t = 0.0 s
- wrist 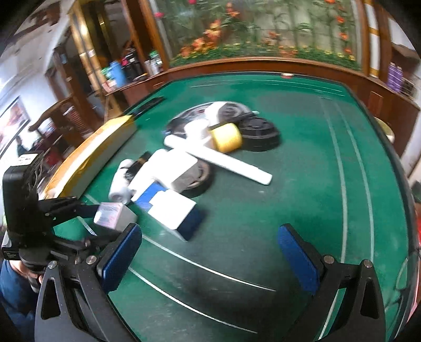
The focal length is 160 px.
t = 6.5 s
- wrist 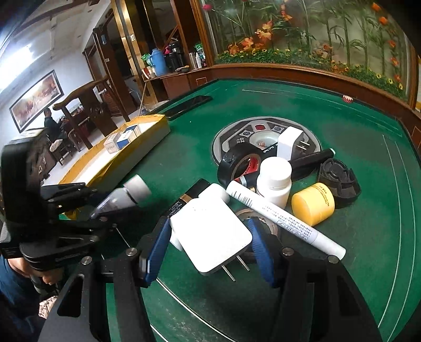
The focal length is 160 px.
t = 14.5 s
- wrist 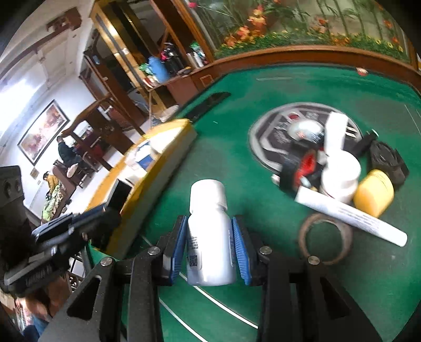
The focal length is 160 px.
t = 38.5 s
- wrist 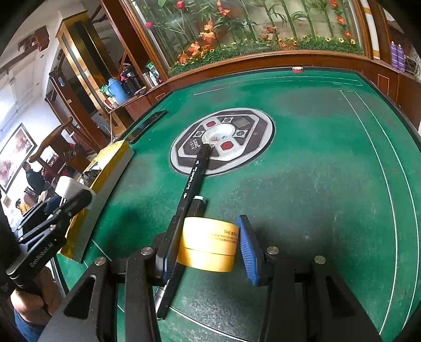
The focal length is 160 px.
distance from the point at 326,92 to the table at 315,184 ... 27.7 cm
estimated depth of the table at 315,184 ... 15.0 cm
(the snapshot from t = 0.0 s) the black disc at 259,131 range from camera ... 22.5 cm
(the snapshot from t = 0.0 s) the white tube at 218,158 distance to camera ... 19.8 cm
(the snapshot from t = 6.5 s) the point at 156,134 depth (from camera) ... 31.9 cm
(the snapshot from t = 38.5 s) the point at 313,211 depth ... 13.3 cm
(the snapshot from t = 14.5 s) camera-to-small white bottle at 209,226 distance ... 10.2 cm
